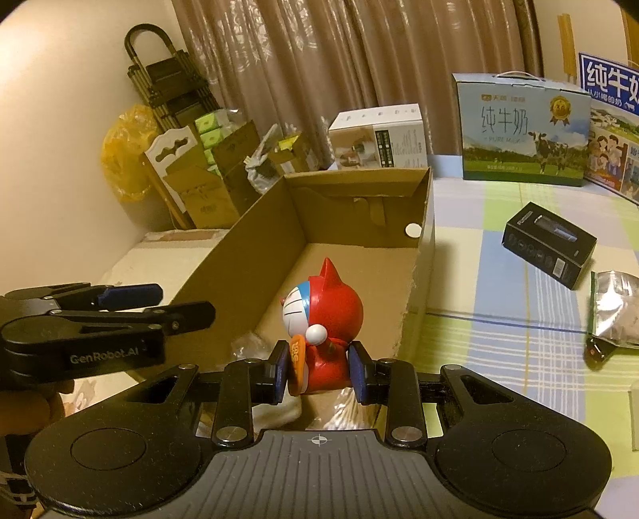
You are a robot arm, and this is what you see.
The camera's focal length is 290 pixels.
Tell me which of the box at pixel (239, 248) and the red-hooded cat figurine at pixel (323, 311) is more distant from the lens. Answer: The box
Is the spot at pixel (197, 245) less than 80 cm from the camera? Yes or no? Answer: No
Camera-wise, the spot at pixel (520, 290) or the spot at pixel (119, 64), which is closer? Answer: The spot at pixel (520, 290)
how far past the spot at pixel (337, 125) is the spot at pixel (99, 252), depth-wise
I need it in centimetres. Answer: 71.0 cm
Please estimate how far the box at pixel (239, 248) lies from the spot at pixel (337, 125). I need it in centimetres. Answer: 34.9 cm
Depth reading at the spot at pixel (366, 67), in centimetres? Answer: 116.2 cm
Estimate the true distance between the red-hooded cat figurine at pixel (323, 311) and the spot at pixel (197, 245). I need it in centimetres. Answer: 118.9 cm
